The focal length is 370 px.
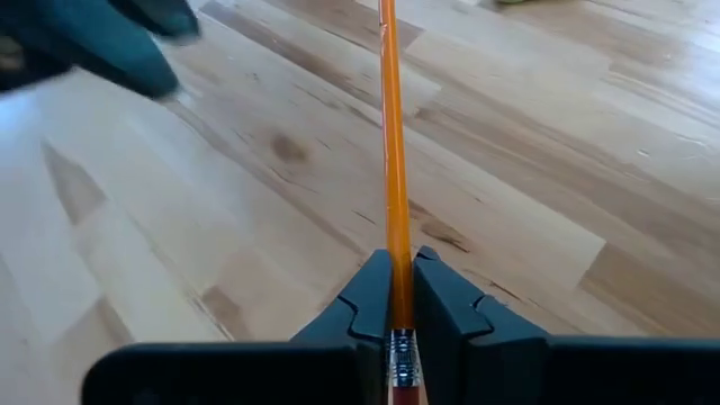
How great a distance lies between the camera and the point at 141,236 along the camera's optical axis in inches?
10.10

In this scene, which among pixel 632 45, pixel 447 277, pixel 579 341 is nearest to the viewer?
pixel 579 341

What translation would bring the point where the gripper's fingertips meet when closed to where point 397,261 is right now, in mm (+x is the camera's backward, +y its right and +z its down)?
(8, -2, -3)

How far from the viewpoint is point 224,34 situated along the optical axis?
0.35 m

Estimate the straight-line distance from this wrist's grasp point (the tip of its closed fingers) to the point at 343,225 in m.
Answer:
0.12

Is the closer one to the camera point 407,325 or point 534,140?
point 407,325

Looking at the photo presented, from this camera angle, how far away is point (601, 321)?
0.18m

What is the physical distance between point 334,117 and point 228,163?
8.6cm

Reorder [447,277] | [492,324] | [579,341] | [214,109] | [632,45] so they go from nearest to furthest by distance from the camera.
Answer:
[579,341] → [492,324] → [447,277] → [632,45] → [214,109]

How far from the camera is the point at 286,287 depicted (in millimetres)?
220

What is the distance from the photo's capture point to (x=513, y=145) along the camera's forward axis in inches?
9.29

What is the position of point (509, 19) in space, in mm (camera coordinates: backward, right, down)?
(-290, 112, -147)

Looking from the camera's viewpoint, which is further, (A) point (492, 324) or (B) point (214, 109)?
(B) point (214, 109)

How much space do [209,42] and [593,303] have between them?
1.224ft

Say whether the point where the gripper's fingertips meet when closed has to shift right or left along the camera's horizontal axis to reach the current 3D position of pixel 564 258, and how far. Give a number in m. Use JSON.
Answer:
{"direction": "right", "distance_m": 0.096}

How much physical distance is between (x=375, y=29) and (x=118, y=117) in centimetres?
23.8

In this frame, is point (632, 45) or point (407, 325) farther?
point (632, 45)

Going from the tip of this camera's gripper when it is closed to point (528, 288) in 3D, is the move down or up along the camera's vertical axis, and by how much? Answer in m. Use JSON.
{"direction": "down", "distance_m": 0.026}

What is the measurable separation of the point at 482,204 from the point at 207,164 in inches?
7.88

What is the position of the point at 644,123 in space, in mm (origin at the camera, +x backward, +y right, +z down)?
(-227, 172, -51)

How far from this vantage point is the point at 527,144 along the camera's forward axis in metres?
0.23

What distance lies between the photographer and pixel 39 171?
1.009ft

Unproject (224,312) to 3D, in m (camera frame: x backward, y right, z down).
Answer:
(-0.219, -0.086, 0.065)

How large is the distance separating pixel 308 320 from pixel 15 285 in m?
0.22

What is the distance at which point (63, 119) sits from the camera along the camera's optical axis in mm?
334

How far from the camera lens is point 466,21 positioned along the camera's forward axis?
11.69 inches

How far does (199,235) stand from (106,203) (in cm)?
9.3
